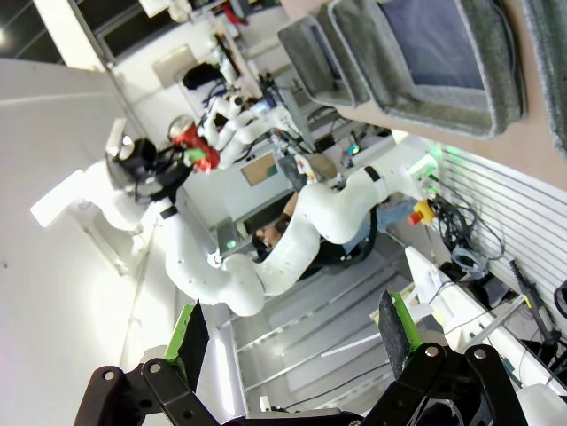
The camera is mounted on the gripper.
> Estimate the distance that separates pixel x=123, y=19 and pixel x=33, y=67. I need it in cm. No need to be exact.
approximately 288 centimeters
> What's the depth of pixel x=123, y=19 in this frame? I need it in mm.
approximately 4512 millimeters
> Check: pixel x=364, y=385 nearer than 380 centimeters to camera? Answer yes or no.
yes
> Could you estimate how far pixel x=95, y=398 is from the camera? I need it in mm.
approximately 75 millimeters
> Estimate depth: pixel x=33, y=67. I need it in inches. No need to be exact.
approximately 95 inches
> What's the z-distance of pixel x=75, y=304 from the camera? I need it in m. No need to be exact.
approximately 1.83 meters
